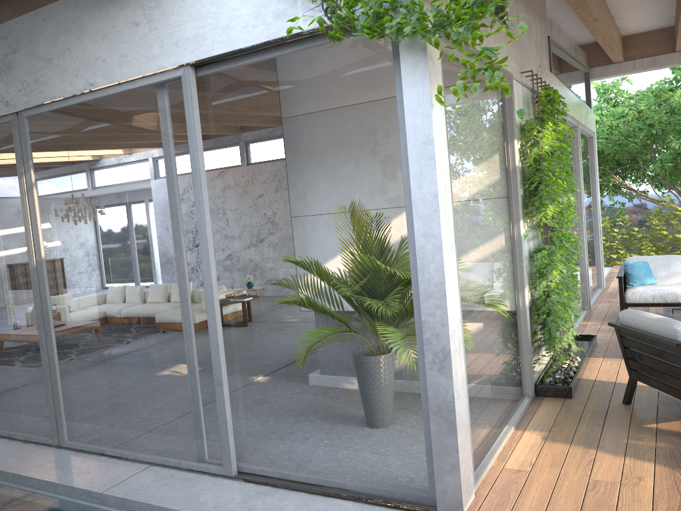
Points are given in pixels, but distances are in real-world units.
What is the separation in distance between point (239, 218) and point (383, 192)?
3.42 ft

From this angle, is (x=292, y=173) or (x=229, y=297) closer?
(x=292, y=173)

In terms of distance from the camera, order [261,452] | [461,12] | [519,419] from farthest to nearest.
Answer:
[519,419] > [261,452] > [461,12]

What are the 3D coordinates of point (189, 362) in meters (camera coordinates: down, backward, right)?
(0.73, -4.05, -1.04)

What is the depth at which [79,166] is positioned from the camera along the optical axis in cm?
439

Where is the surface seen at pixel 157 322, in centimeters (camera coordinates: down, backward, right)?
(47, -417, -129)

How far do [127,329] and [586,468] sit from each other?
323cm

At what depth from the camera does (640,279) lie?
7566 millimetres

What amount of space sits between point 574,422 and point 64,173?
424 centimetres

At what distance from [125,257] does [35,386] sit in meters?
1.63

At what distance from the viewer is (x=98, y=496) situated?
3.94m

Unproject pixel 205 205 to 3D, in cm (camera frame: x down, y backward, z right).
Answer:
(-33, -384, -88)

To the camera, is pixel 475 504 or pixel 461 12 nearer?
pixel 461 12

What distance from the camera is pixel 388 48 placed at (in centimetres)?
321

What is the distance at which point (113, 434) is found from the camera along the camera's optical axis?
4520 millimetres

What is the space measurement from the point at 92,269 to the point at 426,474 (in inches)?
111

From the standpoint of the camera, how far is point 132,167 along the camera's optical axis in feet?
13.5

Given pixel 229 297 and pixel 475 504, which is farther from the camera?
pixel 229 297

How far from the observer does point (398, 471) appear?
136 inches

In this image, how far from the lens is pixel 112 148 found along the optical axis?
421 centimetres

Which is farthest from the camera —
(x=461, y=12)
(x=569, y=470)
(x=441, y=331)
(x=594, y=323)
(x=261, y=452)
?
(x=594, y=323)

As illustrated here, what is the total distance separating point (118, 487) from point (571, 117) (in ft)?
22.0

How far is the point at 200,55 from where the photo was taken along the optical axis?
12.2ft
